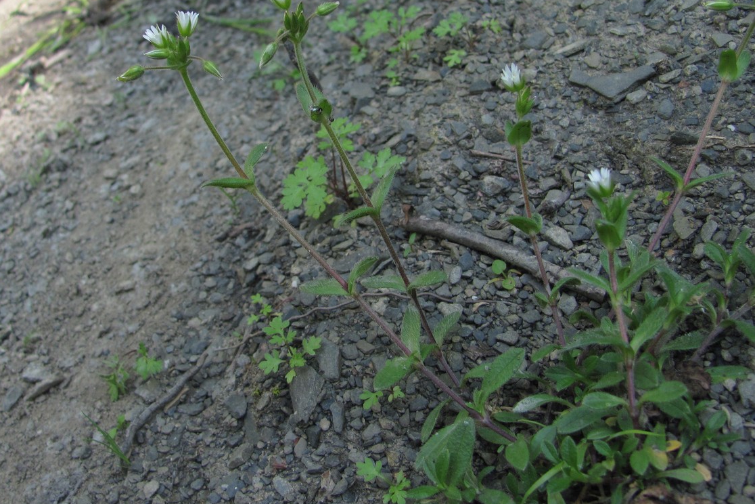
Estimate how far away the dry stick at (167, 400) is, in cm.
39.3
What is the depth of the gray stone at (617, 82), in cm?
41.4
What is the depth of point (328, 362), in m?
0.375
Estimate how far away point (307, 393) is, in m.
0.370
